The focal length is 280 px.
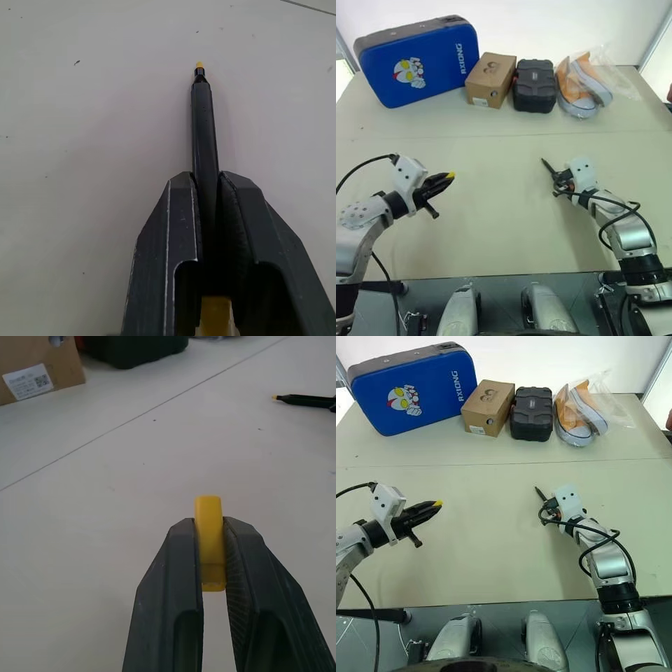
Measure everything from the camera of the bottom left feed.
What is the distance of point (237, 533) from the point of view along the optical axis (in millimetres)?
79

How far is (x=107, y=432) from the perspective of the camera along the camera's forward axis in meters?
0.30

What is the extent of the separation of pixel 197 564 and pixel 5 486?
247 mm

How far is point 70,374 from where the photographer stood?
0.38 metres

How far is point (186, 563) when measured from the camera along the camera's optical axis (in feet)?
0.23

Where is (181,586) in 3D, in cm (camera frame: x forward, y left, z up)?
(6.3, -0.3, -1.9)

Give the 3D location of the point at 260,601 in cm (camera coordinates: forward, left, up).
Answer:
(5.9, -2.0, -2.1)

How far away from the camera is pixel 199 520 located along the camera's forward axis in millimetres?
92

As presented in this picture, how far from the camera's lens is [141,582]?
0.07m

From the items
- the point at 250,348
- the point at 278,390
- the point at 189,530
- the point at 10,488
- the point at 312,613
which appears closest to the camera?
the point at 312,613

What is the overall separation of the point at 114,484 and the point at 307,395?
244 mm

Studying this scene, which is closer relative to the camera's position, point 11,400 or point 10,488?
point 10,488

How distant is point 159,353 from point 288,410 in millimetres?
221

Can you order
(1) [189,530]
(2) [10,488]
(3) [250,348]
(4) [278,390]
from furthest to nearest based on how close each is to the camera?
(3) [250,348] → (4) [278,390] → (2) [10,488] → (1) [189,530]

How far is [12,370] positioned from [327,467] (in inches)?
14.56

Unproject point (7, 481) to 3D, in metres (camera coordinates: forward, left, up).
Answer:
(0.263, 0.149, 0.021)

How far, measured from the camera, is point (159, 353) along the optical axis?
1.334 ft

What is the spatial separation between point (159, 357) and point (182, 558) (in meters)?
0.42

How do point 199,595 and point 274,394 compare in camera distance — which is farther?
point 274,394

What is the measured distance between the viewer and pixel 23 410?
0.36m

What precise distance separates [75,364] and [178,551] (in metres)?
0.38

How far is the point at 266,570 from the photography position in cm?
6.6
